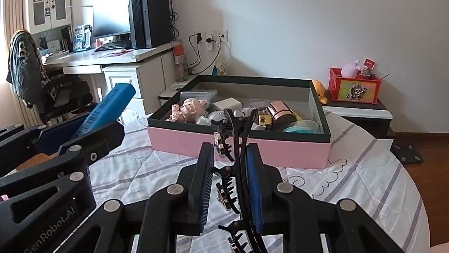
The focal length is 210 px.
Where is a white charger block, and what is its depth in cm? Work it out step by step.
Position in the image: (230, 102)
Edge pixels: (213, 102), (241, 104)
Apparent size = √((241 − 213)² + (104 − 102)²) = 28 px
Physical size ≈ 5.9 cm
Depth = focal length × physical size / apparent size = 210 × 5.9 / 28 = 44.2 cm
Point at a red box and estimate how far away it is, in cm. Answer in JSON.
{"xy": [363, 90], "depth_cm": 111.8}
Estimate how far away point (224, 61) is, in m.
1.503
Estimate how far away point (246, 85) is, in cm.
50.0
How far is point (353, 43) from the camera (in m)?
1.213
